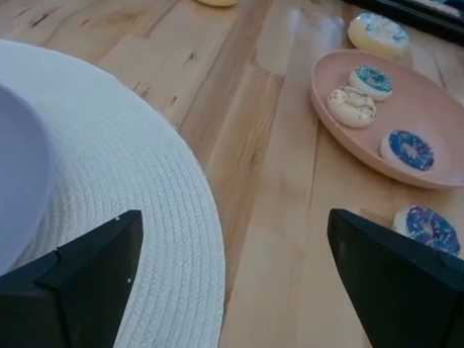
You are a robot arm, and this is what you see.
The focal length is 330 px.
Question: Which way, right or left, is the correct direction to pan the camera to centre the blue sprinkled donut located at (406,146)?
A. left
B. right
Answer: B

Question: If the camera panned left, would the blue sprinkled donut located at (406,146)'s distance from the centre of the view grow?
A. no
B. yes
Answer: B

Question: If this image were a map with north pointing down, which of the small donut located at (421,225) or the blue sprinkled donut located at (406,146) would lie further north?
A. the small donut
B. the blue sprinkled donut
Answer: A

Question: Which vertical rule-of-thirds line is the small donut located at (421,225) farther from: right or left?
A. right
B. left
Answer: B

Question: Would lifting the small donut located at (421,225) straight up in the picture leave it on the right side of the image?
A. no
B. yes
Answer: B

